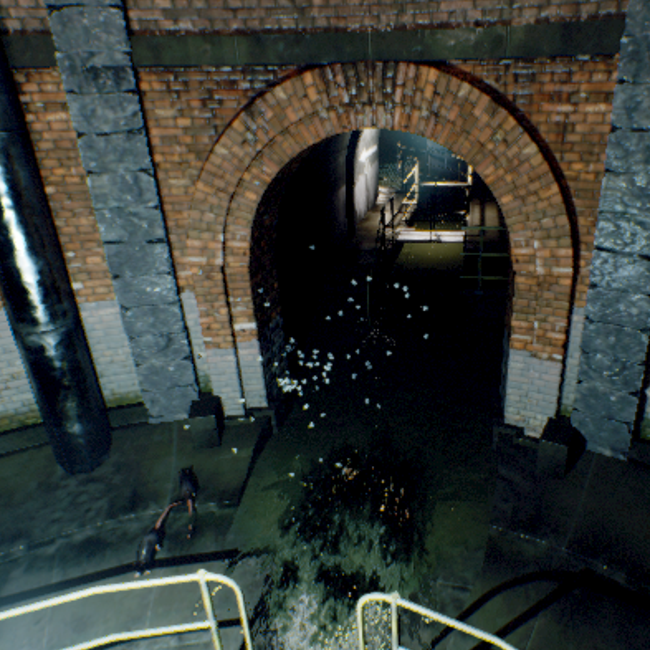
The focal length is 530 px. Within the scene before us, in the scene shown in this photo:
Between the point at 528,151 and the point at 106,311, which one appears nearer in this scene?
the point at 528,151

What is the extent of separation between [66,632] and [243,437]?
8.82 feet

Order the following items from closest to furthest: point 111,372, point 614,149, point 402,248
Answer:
point 614,149
point 111,372
point 402,248

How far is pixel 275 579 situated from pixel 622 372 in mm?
4210

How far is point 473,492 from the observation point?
619cm

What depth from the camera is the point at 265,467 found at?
7.01m

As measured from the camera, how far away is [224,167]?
6.11 metres

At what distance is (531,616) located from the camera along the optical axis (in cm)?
462

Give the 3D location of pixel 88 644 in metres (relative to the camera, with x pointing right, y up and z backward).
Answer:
(-1.71, -2.35, -4.20)

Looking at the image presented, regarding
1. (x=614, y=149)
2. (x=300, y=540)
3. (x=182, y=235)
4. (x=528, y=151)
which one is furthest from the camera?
(x=182, y=235)

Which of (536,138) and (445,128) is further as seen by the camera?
(445,128)

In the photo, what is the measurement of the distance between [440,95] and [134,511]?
5.64 meters

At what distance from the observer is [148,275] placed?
6519 millimetres

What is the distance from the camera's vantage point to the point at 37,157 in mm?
6054

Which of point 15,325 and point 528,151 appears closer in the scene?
point 528,151

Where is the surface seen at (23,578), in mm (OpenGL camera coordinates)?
(-2953, -2530, -5786)

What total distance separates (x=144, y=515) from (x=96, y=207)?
3.45 meters

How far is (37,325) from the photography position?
6077 mm

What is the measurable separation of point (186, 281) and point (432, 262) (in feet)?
31.4

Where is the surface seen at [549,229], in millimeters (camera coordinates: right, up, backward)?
(2379, 1014, -5291)

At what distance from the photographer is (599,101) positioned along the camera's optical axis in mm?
4729

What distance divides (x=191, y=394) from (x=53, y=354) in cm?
165

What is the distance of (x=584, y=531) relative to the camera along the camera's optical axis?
524cm
